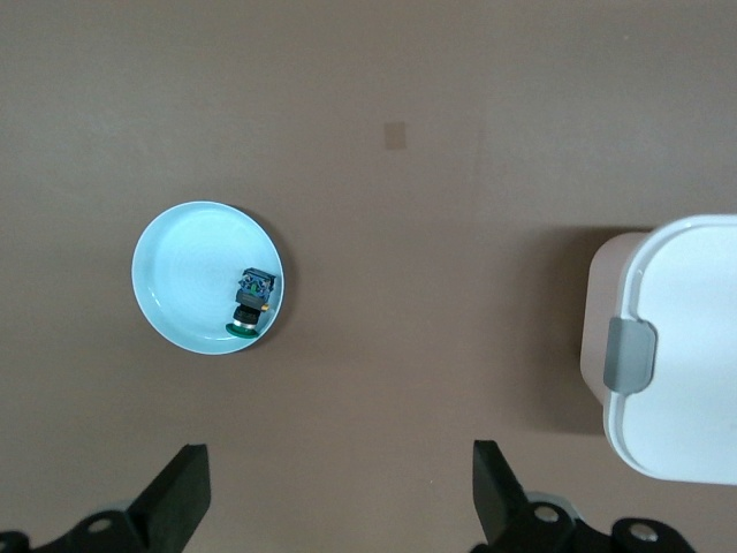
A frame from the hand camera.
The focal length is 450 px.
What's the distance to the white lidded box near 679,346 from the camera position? 36.7 cm
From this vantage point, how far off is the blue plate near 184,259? 54.1 cm
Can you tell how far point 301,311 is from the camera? 54.4 cm
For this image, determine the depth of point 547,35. 47.3 cm
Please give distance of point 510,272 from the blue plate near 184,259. 39.0 cm
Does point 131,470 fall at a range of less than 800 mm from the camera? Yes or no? yes
